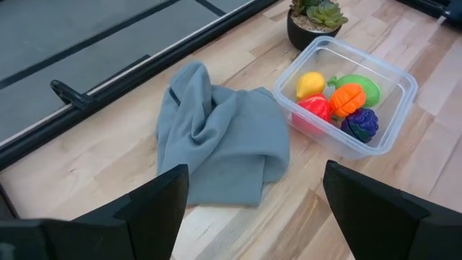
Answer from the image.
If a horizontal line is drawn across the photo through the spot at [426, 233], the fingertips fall above it.
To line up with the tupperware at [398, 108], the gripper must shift right.
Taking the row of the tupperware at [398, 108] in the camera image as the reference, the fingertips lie below it.
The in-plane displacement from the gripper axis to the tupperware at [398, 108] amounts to 22.8 centimeters to the right and 2.7 centimeters down.
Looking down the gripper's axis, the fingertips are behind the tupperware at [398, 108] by 23.1 centimeters.
